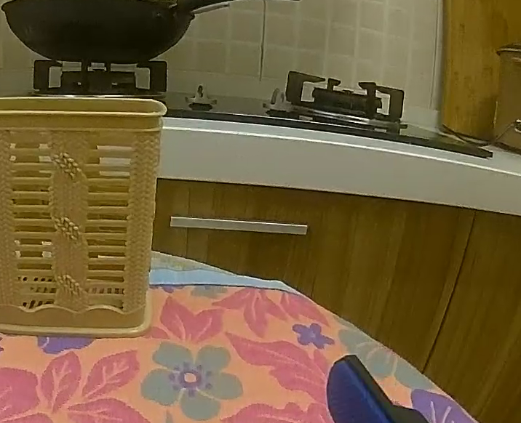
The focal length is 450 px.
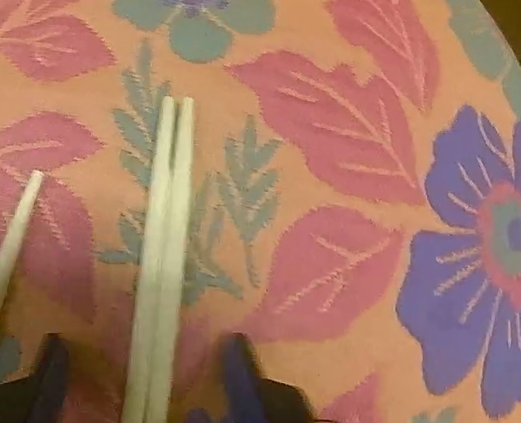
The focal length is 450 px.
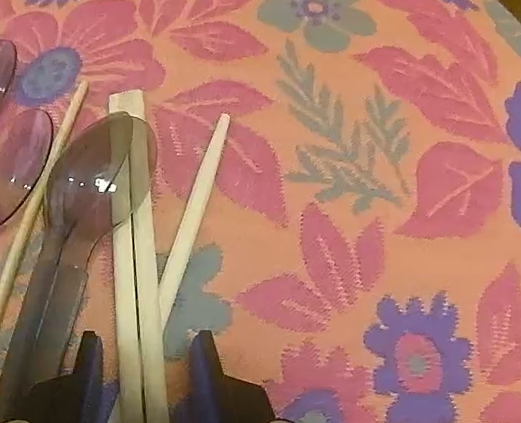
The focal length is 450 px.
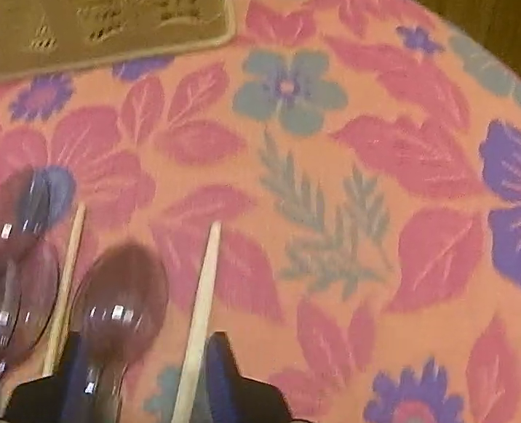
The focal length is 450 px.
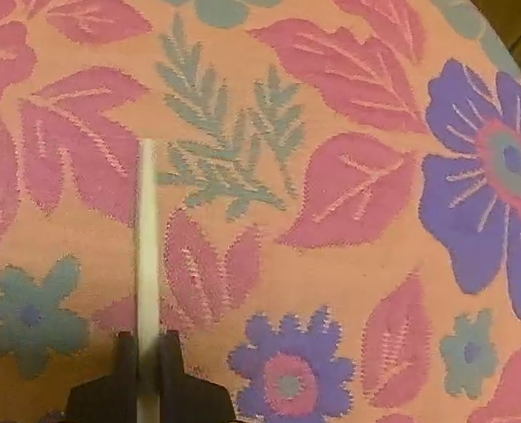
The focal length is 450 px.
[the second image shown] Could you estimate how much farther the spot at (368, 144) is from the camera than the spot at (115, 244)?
0.026 metres
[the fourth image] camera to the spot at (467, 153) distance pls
0.205 metres
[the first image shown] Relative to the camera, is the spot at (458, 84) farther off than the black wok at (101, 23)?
yes
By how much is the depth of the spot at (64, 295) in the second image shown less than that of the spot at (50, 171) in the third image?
0.028 metres
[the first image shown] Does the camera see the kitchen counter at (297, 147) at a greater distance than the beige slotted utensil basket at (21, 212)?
yes
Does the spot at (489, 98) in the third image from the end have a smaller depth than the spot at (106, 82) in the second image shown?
no
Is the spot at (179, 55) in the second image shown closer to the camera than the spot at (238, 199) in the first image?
yes
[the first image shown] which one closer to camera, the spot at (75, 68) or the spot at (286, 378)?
the spot at (286, 378)
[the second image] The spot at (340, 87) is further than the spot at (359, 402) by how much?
0.024 metres
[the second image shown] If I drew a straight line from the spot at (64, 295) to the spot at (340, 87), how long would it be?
0.116 metres
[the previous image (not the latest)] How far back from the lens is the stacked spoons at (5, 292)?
0.161 metres
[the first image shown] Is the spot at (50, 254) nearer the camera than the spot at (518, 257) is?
yes
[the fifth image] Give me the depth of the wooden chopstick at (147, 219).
0.135 metres
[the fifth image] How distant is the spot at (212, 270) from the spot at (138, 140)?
0.050 metres
